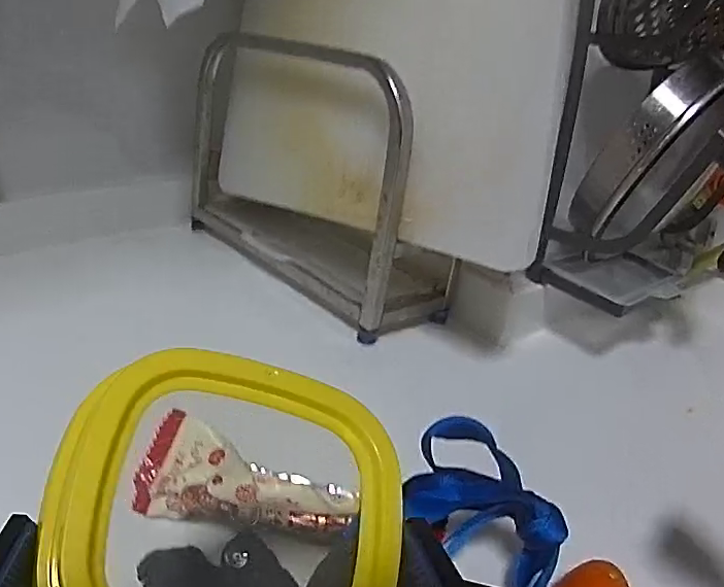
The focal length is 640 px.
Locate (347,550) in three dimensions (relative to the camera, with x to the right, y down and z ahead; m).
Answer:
(-0.001, 0.048, 0.111)

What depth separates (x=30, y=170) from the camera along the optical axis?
41.9 cm

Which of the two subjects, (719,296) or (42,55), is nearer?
(42,55)

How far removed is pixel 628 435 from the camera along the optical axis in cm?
35.6

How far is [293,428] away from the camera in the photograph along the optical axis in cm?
12.0

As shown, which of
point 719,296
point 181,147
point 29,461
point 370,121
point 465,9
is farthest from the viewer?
point 719,296

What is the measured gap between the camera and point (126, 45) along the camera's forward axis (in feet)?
1.413

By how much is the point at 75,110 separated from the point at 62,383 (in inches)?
9.35

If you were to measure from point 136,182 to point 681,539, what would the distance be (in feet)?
1.501

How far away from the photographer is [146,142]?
0.480 meters

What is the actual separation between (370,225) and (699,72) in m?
0.235

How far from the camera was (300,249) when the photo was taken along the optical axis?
44.9cm

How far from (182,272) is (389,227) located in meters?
0.165

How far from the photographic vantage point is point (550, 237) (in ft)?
1.353

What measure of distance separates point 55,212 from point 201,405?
0.395 meters

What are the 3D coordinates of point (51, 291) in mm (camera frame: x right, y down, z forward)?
(-202, -4, 380)

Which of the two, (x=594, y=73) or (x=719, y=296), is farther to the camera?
(x=719, y=296)

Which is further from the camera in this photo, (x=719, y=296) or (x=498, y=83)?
(x=719, y=296)

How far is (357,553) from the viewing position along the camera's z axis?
0.363 feet

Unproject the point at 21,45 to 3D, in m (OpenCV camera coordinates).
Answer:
(-0.227, -0.183, 0.375)

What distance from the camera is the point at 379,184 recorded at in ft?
1.208

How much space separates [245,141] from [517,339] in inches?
9.58

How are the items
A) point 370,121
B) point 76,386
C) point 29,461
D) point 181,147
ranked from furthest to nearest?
1. point 181,147
2. point 370,121
3. point 76,386
4. point 29,461
